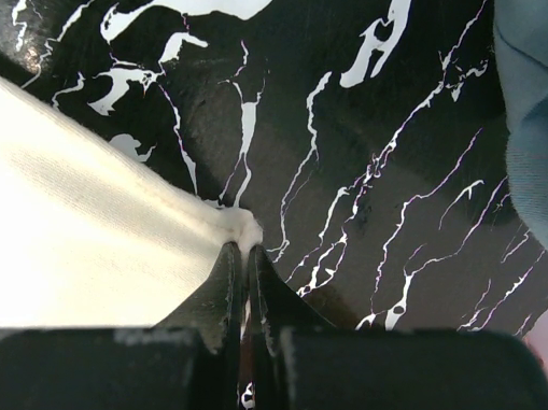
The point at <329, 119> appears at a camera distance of 143 millimetres.
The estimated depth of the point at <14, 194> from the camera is 112 millimetres.
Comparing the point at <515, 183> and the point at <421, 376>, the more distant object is the point at <515, 183>.
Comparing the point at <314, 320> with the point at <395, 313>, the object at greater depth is the point at <395, 313>.
